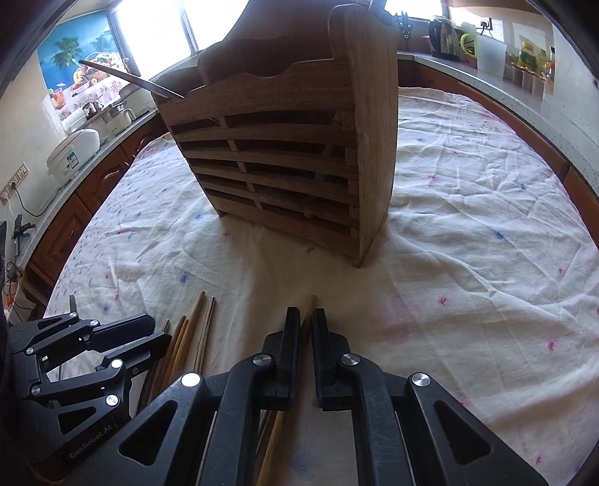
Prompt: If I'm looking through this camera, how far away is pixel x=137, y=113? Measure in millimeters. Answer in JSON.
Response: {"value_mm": 1030}

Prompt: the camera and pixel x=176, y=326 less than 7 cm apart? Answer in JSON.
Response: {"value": false}

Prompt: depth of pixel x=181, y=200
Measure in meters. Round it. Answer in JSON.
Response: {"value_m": 0.24}

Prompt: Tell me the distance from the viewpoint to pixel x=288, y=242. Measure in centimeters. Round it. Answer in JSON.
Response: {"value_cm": 17}

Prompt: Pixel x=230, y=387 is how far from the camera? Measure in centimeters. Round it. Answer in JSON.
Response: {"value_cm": 6}

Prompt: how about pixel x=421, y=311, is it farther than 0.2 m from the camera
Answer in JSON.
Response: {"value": false}

